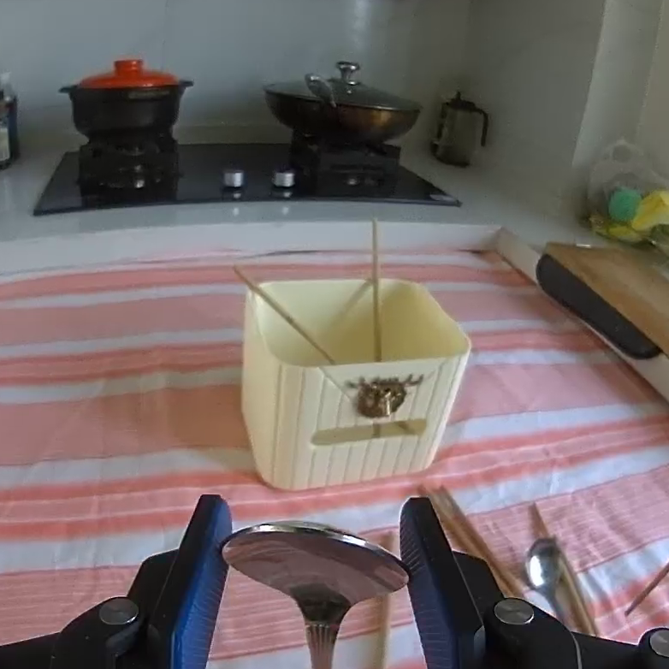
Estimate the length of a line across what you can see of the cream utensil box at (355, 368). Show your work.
Actual span ≈ 17.7 cm
Opposite edges: (354, 279), (357, 480)
Span in pixels = sqrt((357 - 354)^2 + (480 - 279)^2) = 201 px
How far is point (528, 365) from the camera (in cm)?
60.8
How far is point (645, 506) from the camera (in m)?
0.439
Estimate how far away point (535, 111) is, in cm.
100.7
